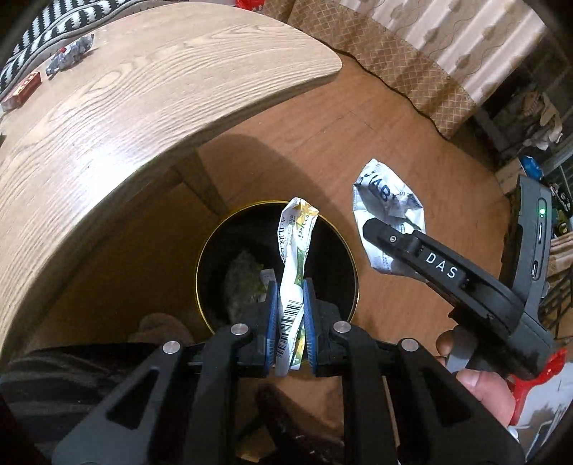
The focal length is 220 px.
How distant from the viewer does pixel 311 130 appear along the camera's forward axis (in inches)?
32.53

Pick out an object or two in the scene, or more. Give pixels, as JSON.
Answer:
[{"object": "crumpled silvery wrapper", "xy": [70, 57]}, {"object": "small red box", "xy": [23, 93]}]

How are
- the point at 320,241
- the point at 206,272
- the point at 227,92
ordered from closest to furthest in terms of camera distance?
the point at 227,92
the point at 206,272
the point at 320,241

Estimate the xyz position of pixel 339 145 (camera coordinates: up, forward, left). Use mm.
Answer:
(361, 840, -216)

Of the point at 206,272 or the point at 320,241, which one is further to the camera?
the point at 320,241

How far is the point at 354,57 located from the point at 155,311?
2.015 metres

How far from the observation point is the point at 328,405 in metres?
0.486

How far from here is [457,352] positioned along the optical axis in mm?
94

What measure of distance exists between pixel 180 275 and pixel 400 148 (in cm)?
113.1

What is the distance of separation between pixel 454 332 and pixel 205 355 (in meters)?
0.151

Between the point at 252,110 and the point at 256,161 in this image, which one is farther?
the point at 256,161

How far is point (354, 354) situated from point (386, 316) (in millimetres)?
690

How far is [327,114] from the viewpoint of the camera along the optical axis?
901 millimetres

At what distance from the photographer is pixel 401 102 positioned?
1.255 m

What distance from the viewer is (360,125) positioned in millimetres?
945

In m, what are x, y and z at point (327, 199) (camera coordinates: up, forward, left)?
(0.111, 0.724, -0.136)

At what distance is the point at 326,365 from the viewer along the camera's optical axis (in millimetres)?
64

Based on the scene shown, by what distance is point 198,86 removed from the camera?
0.145m
